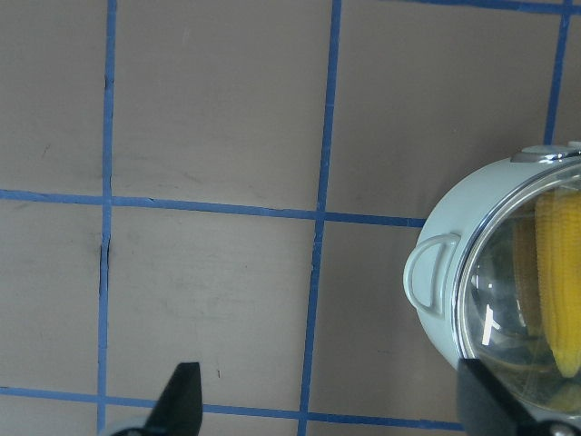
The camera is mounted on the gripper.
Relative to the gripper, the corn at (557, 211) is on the right.
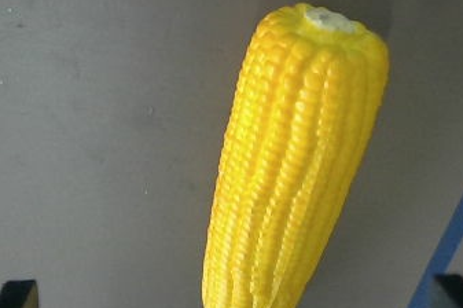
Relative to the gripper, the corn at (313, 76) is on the right.
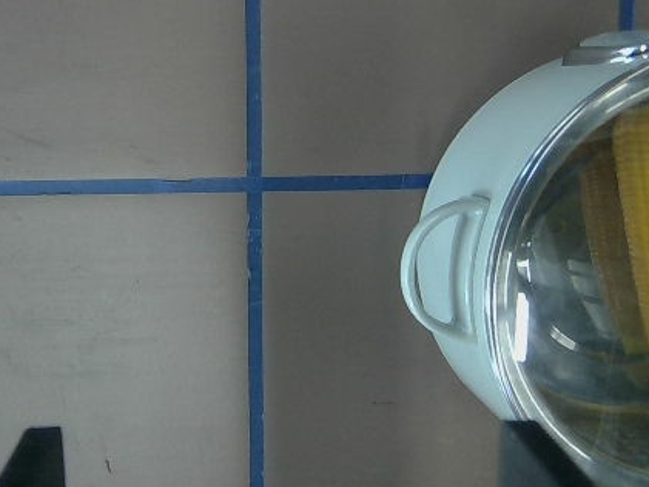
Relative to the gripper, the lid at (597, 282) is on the right.
